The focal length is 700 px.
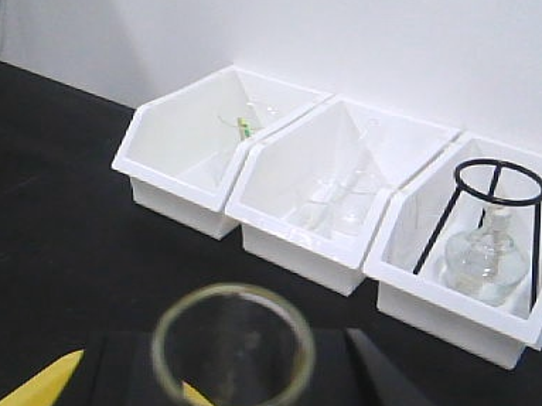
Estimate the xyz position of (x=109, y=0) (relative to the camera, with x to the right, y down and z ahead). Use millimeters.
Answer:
(-238, -300, 1019)

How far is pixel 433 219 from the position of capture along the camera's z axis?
0.717m

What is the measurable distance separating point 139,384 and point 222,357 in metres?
0.013

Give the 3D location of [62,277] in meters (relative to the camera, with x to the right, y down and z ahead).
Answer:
(-0.214, 0.077, 0.708)

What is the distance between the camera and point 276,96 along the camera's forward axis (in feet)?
2.995

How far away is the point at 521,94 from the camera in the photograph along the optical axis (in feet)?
2.488

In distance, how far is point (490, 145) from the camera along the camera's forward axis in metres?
0.789

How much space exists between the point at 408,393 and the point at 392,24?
75.3 centimetres

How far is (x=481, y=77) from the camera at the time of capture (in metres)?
0.773

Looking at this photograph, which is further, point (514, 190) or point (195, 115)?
point (195, 115)

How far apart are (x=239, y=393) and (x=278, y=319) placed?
0.016 meters

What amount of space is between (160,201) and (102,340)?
70.2 centimetres

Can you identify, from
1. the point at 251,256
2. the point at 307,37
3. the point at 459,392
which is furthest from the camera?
the point at 307,37

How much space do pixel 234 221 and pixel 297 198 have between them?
0.279 ft

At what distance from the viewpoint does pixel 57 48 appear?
112.7 cm

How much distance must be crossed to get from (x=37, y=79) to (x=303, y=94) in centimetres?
51.8

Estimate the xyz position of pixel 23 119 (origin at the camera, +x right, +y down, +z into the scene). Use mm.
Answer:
(-370, -125, 1023)

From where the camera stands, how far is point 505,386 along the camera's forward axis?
0.629 metres

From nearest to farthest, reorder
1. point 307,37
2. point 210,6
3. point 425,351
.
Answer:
point 425,351, point 307,37, point 210,6

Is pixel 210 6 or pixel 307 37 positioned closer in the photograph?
pixel 307 37

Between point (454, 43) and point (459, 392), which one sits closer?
point (459, 392)

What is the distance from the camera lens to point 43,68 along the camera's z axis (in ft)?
3.828

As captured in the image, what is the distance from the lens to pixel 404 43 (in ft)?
2.635
